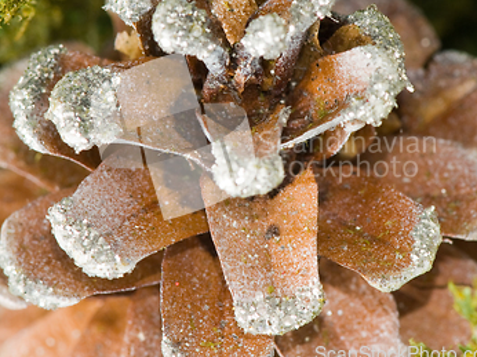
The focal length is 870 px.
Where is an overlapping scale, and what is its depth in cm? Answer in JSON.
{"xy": [269, 255], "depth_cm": 10.1}
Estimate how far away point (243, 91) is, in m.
0.104
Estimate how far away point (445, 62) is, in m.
0.128
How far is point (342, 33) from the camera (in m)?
0.106
